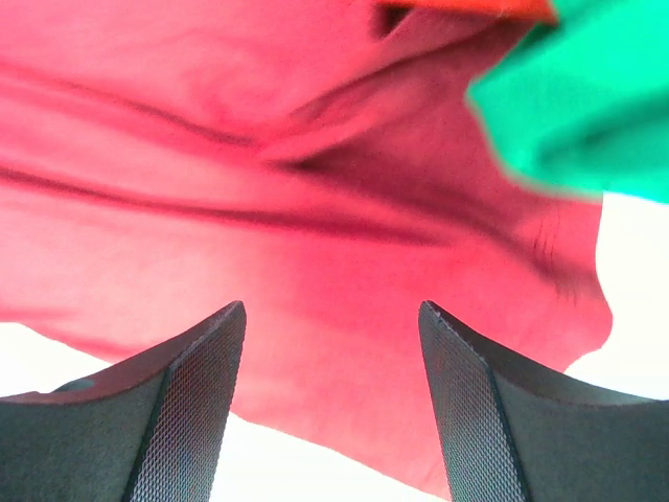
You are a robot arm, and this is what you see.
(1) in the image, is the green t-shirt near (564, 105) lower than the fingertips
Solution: no
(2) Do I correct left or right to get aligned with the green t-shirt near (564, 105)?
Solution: right
